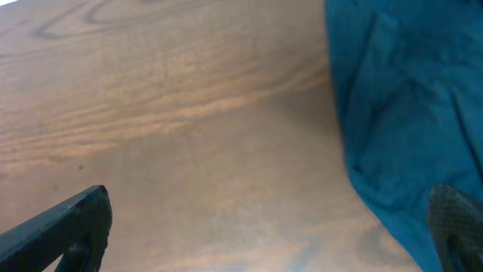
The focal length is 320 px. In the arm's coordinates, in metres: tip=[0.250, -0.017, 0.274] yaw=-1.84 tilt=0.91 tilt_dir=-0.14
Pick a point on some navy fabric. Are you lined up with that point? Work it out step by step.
Navy fabric: pixel (458, 43)
Where the gripper would land if it went straight down: (312, 244)
Offset right in the picture ≈ 0.182 m
Offset up in the picture ≈ 0.207 m
Picture right, in the arm's axes = (cos(yaw), sin(yaw)) = (cos(-1.84), sin(-1.84)) = (-0.266, -0.964)
Picture up, in the arm's axes = (-sin(yaw), cos(yaw)) = (0.964, -0.266)
Move = offset right · picture right + offset up · picture up = 0.182 · (-0.266, -0.964) + 0.207 · (0.964, -0.266) = (0.151, -0.231) m
Target = tip + move = (0.250, -0.017) + (0.151, -0.231) = (0.401, -0.248) m
Length of the move = √(0.151² + (-0.231)²) = 0.276 m
Lined up (within 0.02 m)? 0.276 ≥ 0.02, so no
